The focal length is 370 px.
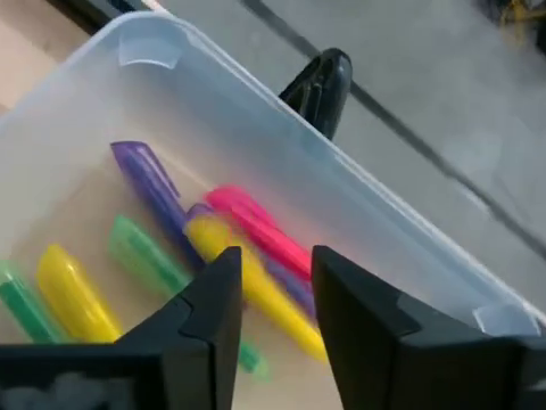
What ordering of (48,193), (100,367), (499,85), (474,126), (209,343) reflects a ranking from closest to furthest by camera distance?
(100,367), (209,343), (48,193), (474,126), (499,85)

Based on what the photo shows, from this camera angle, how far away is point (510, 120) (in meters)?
1.980

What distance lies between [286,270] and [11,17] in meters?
0.161

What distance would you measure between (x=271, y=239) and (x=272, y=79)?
4.277 ft

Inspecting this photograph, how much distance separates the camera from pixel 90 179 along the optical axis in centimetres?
14.6

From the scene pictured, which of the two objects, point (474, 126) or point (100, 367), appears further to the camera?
point (474, 126)

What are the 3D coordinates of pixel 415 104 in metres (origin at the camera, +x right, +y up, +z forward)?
(0.634, 0.449, 1.692)

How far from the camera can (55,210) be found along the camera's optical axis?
137 mm

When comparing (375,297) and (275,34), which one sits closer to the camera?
(375,297)

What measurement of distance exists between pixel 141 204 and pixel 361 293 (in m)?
0.107

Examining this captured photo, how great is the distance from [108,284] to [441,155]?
1737 mm

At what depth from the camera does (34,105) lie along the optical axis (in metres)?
0.146

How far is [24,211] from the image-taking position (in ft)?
0.435

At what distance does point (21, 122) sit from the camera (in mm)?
141

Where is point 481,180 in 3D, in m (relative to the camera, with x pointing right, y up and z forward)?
(0.938, 0.111, 1.729)

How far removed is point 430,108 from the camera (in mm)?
1725

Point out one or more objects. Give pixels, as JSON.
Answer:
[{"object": "clear bin", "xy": [24, 148]}]

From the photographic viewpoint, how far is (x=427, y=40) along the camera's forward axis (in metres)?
1.886
